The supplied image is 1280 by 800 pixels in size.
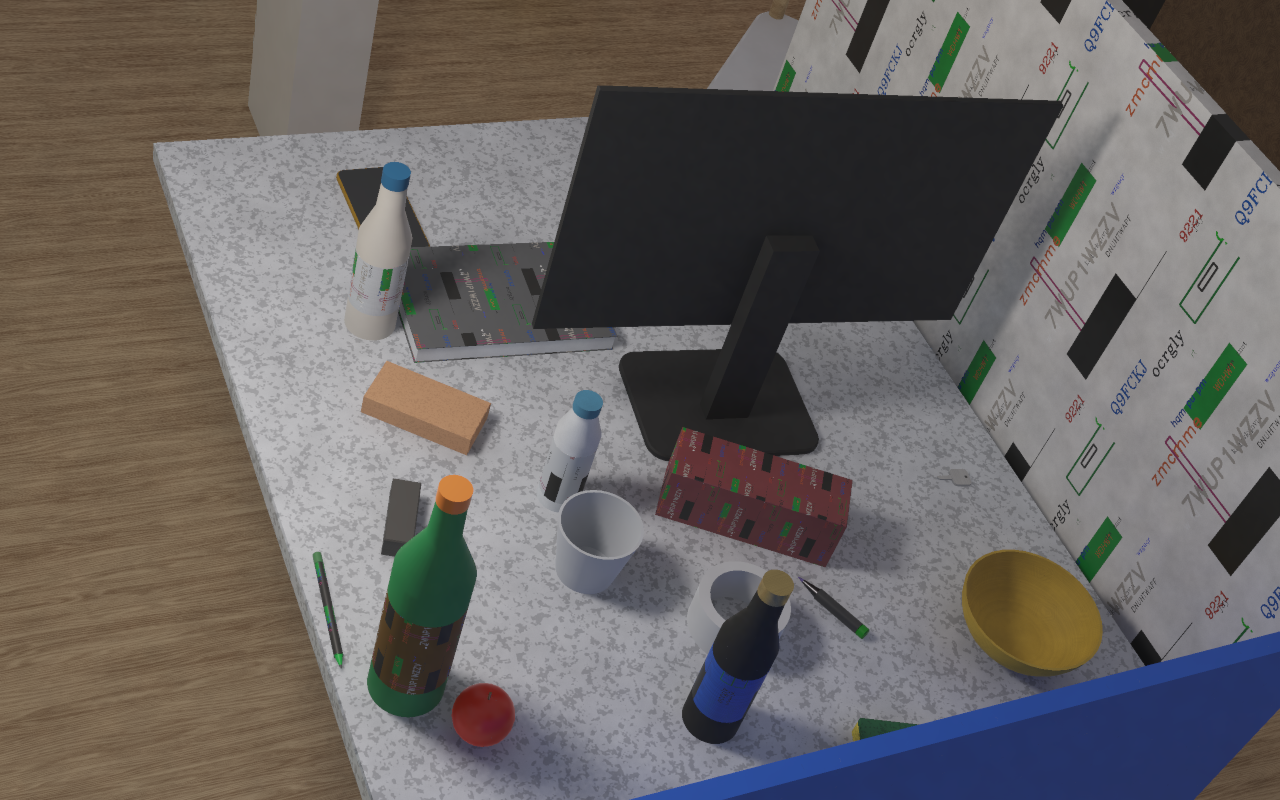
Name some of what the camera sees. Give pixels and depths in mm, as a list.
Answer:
- pen (328, 607): 1647 mm
- cup (596, 535): 1778 mm

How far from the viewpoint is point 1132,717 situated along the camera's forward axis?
1555 millimetres

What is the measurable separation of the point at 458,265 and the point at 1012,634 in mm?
783

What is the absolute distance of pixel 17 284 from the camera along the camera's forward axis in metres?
2.763

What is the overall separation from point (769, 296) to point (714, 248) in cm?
9.0

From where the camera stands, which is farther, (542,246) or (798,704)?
(542,246)

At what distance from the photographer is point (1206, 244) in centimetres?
172.0

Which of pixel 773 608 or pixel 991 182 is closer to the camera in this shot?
pixel 773 608

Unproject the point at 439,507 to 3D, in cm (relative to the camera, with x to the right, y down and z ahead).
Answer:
(-17.1, 9.2, 141.2)

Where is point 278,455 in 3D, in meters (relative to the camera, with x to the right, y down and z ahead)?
(-0.387, 0.059, 1.775)

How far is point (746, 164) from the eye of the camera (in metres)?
1.697

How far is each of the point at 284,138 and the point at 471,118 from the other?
126.2 centimetres

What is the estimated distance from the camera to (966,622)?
1.804 meters

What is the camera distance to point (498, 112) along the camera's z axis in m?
3.402

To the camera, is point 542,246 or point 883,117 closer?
point 883,117

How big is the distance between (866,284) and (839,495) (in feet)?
0.812

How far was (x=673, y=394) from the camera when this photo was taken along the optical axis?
6.468ft

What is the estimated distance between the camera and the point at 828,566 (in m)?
1.859
